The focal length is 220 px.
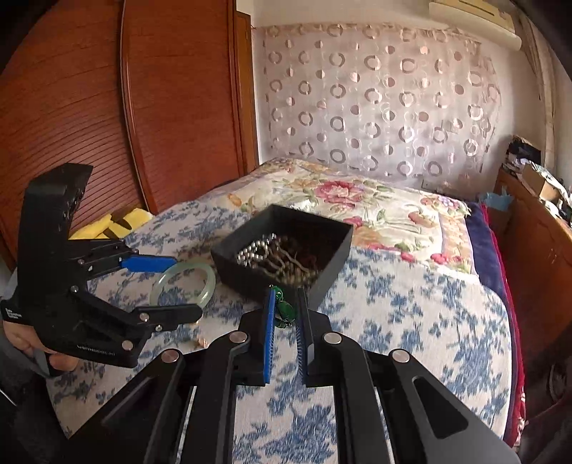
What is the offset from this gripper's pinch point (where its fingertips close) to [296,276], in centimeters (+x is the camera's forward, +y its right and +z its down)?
(12.1, 1.2, 0.5)

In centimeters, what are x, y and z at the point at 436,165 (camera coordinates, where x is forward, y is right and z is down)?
(152.2, 133.6, -67.0)

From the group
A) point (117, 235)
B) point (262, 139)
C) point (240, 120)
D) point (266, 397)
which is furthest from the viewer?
point (262, 139)

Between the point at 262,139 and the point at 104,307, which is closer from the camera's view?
the point at 104,307

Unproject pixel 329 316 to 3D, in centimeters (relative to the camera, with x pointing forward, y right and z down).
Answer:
(22.8, 4.9, 8.3)

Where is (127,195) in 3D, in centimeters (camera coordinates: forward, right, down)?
(78.0, -69.7, -20.4)

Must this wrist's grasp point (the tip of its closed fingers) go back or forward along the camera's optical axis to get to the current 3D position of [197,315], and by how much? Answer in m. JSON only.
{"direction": "forward", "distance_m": 0.025}

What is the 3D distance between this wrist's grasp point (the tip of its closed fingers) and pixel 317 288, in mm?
86

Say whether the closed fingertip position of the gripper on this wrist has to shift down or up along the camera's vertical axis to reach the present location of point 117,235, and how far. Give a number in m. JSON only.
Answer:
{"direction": "up", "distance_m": 0.053}

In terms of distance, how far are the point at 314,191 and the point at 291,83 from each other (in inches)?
54.74

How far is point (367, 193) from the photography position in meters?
1.113

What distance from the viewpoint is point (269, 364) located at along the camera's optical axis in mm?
71

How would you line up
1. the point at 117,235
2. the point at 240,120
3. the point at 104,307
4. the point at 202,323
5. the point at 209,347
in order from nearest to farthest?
1. the point at 209,347
2. the point at 104,307
3. the point at 202,323
4. the point at 117,235
5. the point at 240,120

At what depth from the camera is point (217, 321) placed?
0.751 ft

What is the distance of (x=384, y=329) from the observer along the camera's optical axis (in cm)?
20.6

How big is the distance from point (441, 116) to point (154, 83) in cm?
201.3

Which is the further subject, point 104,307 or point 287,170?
point 287,170

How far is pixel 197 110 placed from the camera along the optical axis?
3.081ft

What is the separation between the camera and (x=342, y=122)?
1.760 m

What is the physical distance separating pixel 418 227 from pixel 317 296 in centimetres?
84.9

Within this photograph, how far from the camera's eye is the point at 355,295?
0.249 metres

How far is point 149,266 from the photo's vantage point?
0.615 ft

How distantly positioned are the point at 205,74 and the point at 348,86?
127.6 cm

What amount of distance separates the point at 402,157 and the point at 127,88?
2035 millimetres

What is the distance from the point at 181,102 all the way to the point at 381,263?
110.6 centimetres

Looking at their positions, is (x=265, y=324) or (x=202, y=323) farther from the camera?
(x=202, y=323)

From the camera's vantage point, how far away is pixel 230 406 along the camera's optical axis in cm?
5.1
